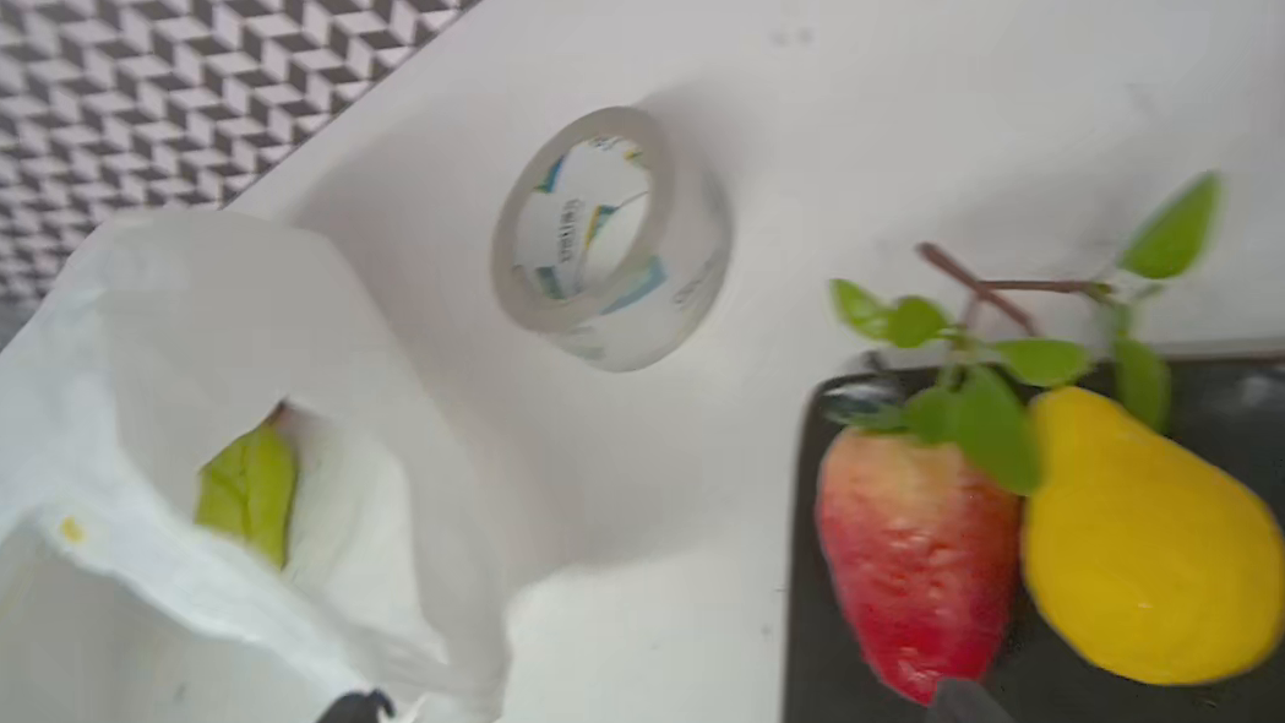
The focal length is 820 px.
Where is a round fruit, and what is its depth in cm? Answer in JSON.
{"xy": [1153, 549], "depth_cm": 17.5}
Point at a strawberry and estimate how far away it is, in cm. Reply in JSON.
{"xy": [916, 523], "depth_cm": 21.3}
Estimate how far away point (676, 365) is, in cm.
34.4
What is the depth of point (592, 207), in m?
0.40
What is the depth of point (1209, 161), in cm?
25.5
